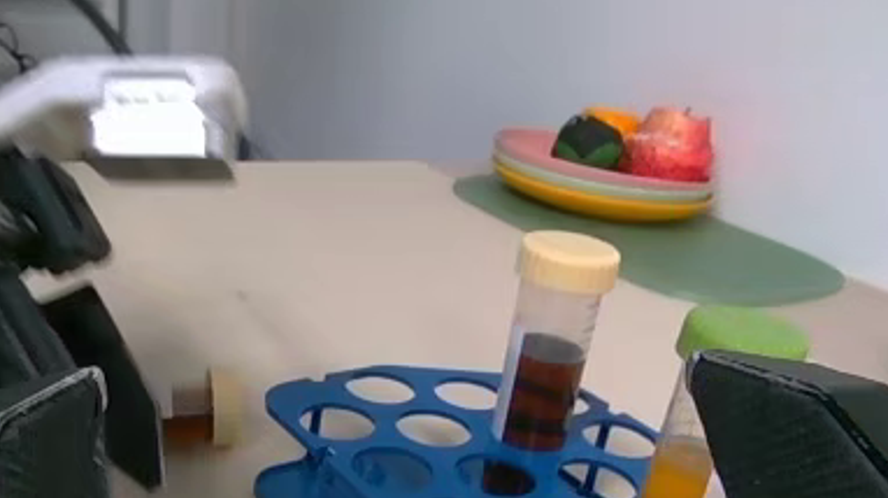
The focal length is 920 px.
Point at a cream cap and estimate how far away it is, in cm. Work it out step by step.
Position in the image: (559, 259)
Opposite edges: (521, 252), (617, 272)
Span in pixels = sqrt((617 - 521)^2 + (272 - 252)^2) = 98 px
True span: about 3.2 cm
Depth = focal length * true span / span in pixels = 920 * 3.2 / 98 = 30.0 cm
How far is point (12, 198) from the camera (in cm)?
24.9
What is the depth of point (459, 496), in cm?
29.6
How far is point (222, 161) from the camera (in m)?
0.230
